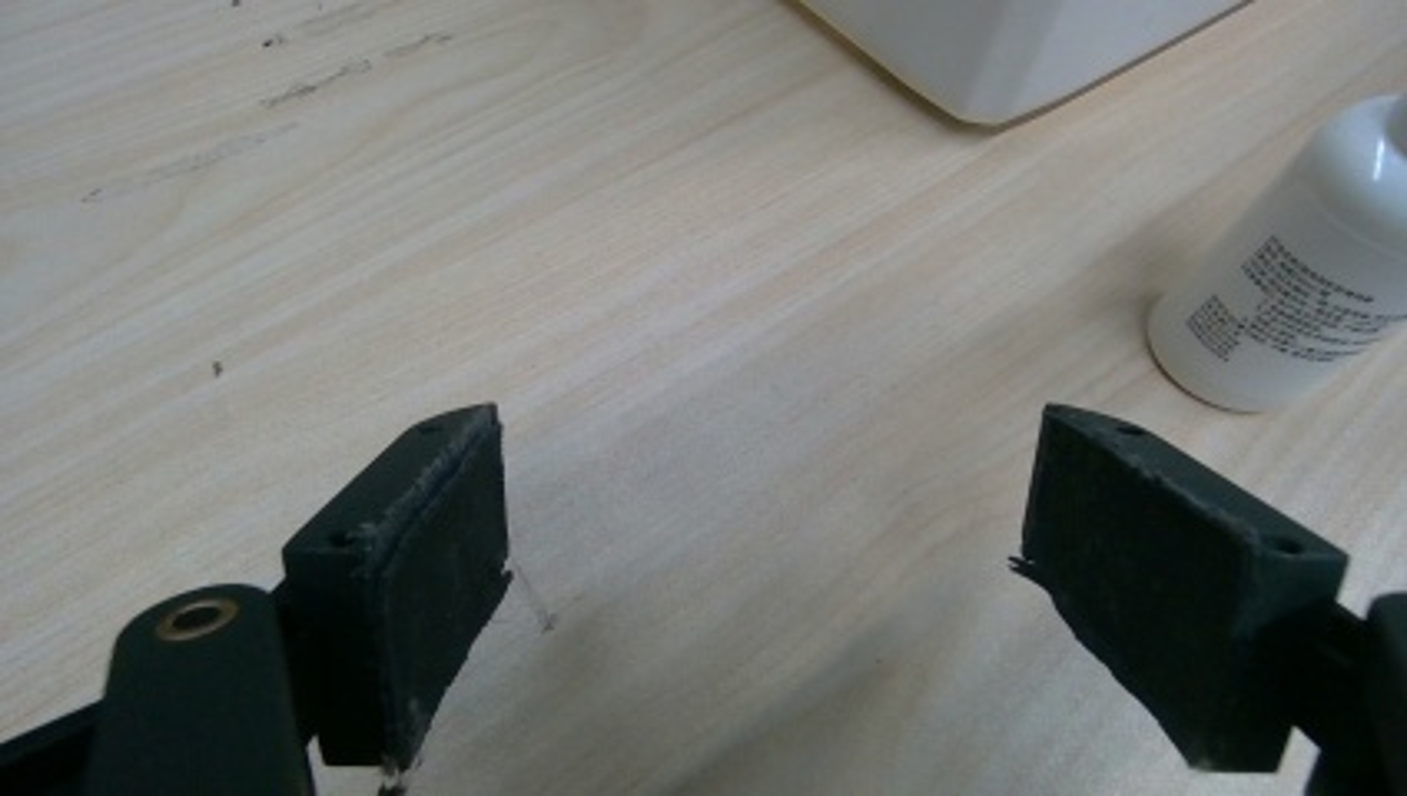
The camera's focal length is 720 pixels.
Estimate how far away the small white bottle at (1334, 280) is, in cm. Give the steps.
Actual size ≈ 3.0 cm
Opposite edges: (1253, 204), (1391, 334)
Apparent size = sqrt((1391 - 1253)^2 + (334 - 204)^2) = 190 px
Distance = focal length * actual size / apparent size = 720 * 3.0 / 190 = 11.4 cm
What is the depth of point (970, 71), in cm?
16.4
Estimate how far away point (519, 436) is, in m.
0.138
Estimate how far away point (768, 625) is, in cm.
12.2
